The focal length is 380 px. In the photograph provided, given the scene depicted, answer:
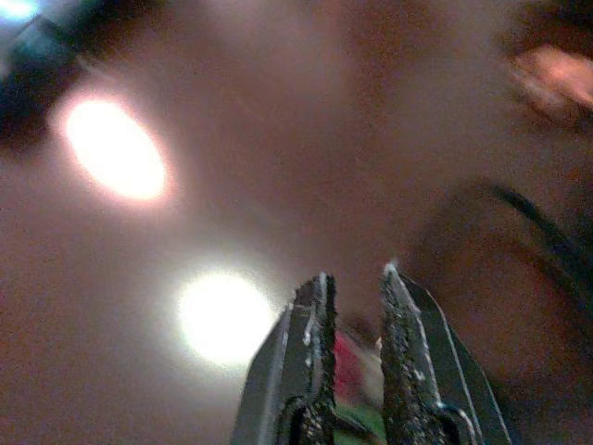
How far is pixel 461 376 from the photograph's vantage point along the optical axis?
0.070 meters

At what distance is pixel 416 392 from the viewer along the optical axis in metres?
0.069

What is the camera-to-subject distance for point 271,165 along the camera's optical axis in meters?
0.174

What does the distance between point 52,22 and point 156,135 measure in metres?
0.153

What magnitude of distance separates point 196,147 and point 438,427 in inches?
6.52

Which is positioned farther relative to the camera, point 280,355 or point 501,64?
point 501,64

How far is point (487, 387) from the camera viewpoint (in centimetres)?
7.0

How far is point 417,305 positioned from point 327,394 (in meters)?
0.029

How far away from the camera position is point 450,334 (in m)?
0.079

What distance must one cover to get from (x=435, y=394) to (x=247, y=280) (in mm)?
93

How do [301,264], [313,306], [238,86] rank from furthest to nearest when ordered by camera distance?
[238,86] → [301,264] → [313,306]

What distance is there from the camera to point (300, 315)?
86 millimetres

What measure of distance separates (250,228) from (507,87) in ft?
0.427

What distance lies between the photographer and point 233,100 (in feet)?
0.675

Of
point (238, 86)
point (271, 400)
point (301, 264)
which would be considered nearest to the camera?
point (271, 400)

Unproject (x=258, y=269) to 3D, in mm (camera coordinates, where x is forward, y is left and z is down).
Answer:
(149, 17, 20)

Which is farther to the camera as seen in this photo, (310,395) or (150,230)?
(150,230)

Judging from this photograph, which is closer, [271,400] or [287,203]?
[271,400]

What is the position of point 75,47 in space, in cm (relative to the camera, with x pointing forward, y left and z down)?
(27.9, 16.9, -12.8)

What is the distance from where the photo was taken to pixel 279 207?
16.0 cm

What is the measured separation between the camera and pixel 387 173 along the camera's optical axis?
0.156 meters

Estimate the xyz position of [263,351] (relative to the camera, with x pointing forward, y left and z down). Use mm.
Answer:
(80, 8, 28)

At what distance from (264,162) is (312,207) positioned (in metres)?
0.036
